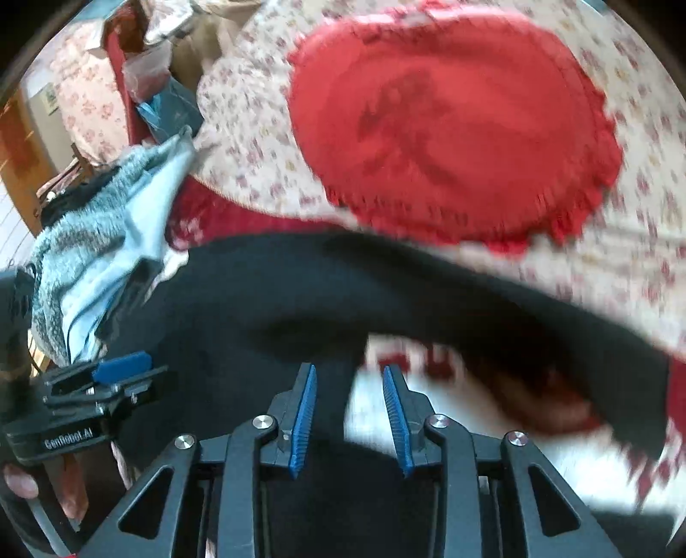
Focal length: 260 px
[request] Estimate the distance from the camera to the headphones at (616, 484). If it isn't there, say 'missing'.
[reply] missing
[request] Now find how far the point at (492, 113) is from the pants at (266, 301). If it isn't there, say 'missing'.
[reply] 26 centimetres
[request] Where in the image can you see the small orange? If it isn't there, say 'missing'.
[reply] missing
